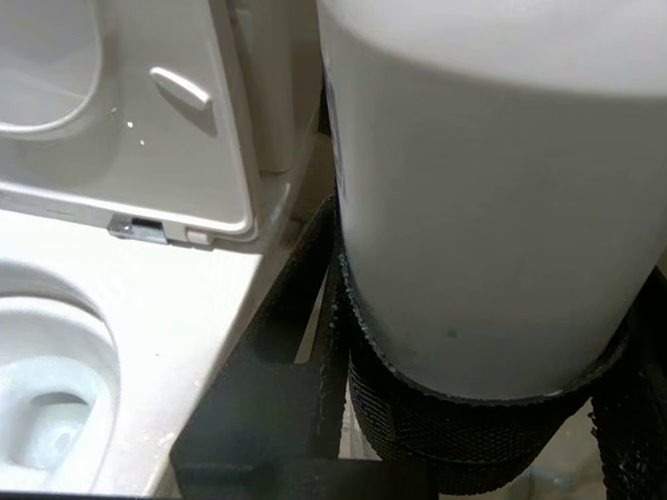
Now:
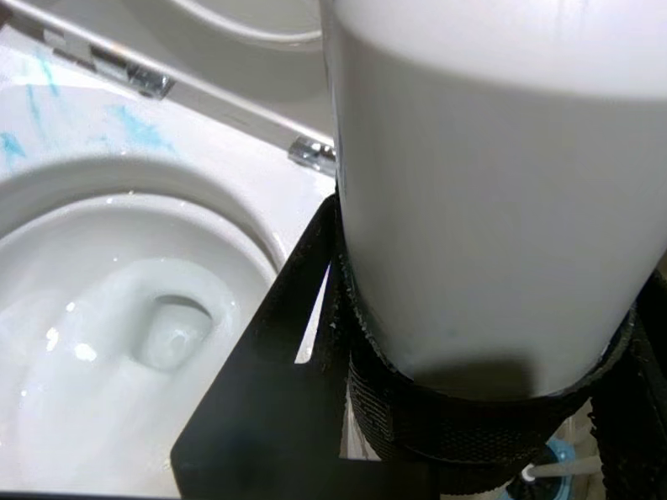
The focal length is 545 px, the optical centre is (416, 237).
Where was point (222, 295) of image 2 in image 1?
[91, 378]
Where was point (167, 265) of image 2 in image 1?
[36, 365]
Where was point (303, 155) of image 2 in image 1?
[122, 229]
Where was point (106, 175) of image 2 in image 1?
out of view
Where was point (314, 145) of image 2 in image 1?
[129, 218]
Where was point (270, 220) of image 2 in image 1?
[96, 293]
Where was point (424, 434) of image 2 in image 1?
on the gripper
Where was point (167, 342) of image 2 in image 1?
[52, 442]
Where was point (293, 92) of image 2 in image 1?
[84, 174]
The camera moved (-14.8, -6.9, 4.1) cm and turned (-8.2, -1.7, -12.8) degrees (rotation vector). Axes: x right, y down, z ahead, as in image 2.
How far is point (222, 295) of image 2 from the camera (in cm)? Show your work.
Same point in image 1: (91, 378)
Lens distortion: small
Corrected for the turn = (91, 378) rotated by (8.2, 1.7, 12.8) degrees = (104, 226)
Parallax in x = 104 - 222 = -118 px
Pixels from centre = 104 - 416 = -312 px
Depth = (focal length * move right - pixels from centre * move ahead) / parallax = (545 * (-14.8) - (-312) * 4.1) / (-118) = (-8066 - (-1279.2)) / (-118) = -6786.8 / (-118) = 57.5 cm
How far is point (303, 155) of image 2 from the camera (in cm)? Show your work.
Same point in image 1: (122, 229)
Lens distortion: small
Corrected for the turn = (122, 229) rotated by (8.2, 1.7, 12.8) degrees = (154, 88)
Parallax in x = 154 - 303 = -149 px
Pixels from centre = 154 - 416 = -262 px
Depth = (focal length * move right - pixels from centre * move ahead) / parallax = (545 * (-14.8) - (-262) * 4.1) / (-149) = (-8066 - (-1074.2)) / (-149) = -6991.8 / (-149) = 46.9 cm
